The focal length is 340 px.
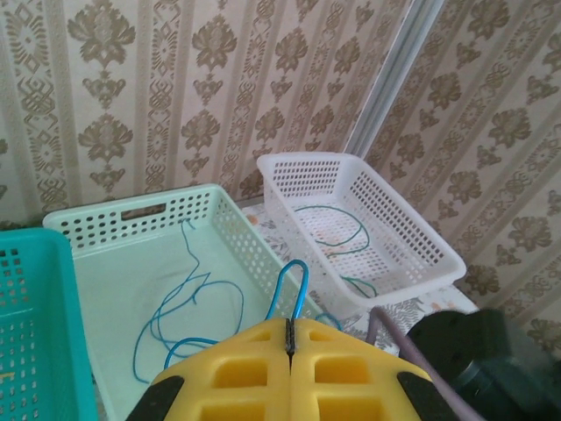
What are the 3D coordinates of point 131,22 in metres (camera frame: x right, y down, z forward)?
(-0.174, -0.215, 0.385)

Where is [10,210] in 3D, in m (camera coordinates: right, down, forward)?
(-0.355, 0.000, 0.439)

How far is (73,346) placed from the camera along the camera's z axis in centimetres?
30.0

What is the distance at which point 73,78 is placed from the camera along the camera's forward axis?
1.268ft

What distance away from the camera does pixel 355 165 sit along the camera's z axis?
0.747 metres

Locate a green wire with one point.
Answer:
(361, 227)

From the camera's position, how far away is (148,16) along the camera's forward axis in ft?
1.283

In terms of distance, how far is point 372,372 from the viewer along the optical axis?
6.5cm

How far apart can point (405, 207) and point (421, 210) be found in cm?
13.1

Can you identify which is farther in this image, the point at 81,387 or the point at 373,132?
the point at 373,132

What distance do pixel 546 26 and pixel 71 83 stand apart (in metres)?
0.688

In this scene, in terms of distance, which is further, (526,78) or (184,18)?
(526,78)

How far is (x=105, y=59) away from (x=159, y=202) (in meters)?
0.205

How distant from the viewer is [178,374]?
64 mm

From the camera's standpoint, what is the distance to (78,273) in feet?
1.526

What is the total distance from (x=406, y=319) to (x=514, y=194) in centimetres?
30.4

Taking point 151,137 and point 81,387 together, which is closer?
point 81,387

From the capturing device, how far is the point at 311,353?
2.79 inches
